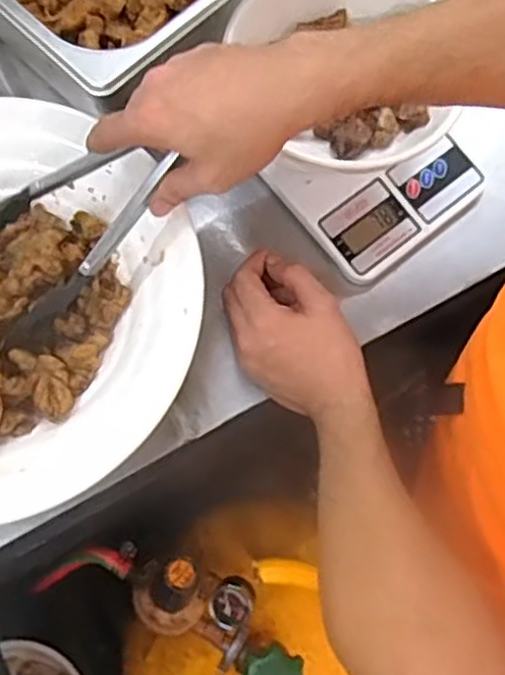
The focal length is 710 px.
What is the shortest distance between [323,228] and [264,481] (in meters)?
0.37

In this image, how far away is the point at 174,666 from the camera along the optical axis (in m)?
0.77

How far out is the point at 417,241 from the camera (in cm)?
57.7

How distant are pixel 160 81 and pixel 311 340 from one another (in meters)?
0.20

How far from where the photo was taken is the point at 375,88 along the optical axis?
1.216 feet

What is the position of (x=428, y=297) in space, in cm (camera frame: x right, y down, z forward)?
(14.3, -3.5, 57.5)

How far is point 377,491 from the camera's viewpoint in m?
0.43

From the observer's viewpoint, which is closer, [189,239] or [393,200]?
[189,239]

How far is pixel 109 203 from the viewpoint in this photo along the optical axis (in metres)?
0.53

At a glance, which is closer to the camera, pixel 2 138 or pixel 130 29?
pixel 2 138

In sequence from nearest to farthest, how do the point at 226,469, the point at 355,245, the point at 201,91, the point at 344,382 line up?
1. the point at 201,91
2. the point at 344,382
3. the point at 355,245
4. the point at 226,469

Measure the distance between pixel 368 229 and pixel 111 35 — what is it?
0.919 ft

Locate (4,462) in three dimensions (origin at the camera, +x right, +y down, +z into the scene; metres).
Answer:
(-0.162, 0.079, 0.485)

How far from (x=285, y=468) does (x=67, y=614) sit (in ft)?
1.04

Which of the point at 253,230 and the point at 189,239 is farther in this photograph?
the point at 253,230

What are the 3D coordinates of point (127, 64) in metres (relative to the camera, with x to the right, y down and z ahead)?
(-0.082, -0.181, 0.454)

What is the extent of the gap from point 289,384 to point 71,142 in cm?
24.3

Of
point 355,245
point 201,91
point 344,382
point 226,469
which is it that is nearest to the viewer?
point 201,91

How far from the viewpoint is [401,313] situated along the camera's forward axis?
570 millimetres

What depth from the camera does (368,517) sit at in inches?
16.59

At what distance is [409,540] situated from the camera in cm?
40.8

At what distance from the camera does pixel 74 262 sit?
0.52 m

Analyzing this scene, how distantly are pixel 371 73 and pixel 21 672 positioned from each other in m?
0.79
